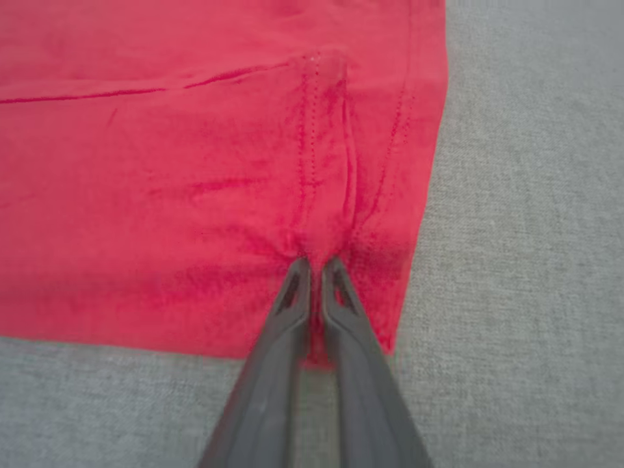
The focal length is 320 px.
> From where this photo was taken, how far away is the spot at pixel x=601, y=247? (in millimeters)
Around 112 millimeters.
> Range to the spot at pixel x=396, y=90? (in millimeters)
Around 141 millimeters.
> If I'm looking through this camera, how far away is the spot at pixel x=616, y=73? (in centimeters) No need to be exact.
Around 17 centimeters.
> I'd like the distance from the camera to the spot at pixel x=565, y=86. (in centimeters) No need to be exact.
Around 16 centimeters.
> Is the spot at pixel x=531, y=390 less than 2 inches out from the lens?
No.
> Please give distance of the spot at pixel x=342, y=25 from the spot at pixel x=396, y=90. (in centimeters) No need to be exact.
Around 5 centimeters.
